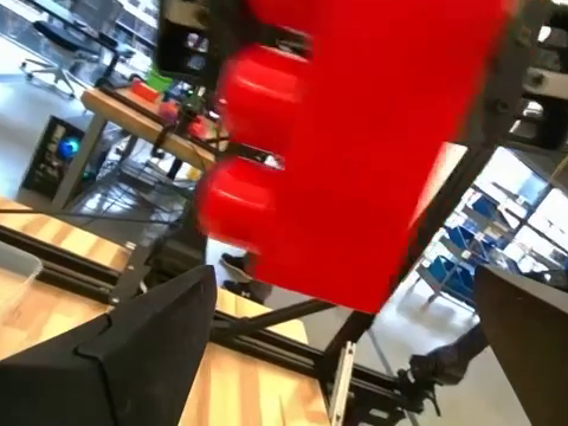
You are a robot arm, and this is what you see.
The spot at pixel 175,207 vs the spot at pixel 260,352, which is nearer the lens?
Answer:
The spot at pixel 260,352, it seems.
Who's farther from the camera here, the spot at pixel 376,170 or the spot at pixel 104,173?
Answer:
That's the spot at pixel 104,173.
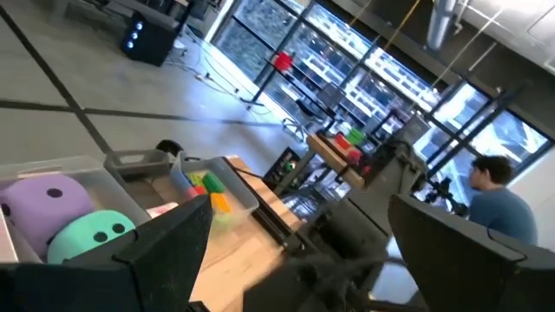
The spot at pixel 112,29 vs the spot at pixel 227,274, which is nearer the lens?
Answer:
The spot at pixel 227,274, it seems.
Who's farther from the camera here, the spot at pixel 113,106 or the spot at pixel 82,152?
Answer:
That's the spot at pixel 113,106.
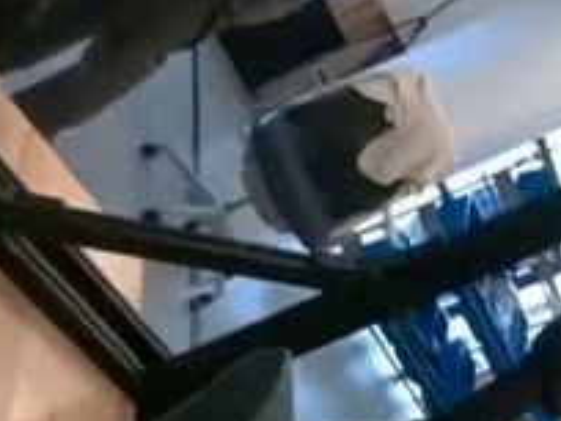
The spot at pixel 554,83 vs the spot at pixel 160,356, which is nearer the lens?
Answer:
The spot at pixel 160,356, it seems.
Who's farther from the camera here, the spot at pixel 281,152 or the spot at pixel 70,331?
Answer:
That's the spot at pixel 281,152.
